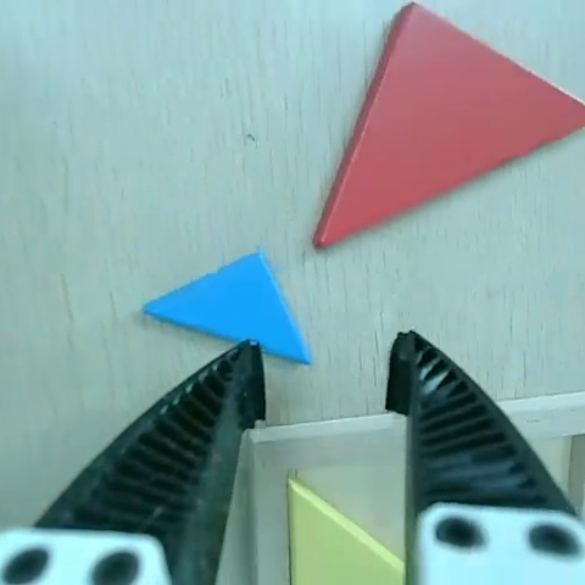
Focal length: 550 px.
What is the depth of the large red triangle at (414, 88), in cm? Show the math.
True size ≈ 4.7 cm
Opposite edges: (388, 33), (460, 185)
Size in the image = √((460 − 388)² + (185 − 33)²) = 168 px
Depth = focal length × true size / size in the image = 550 × 4.7 / 168 = 15.4 cm
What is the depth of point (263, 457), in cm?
16.1
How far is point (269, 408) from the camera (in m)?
0.163
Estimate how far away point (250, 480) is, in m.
0.163
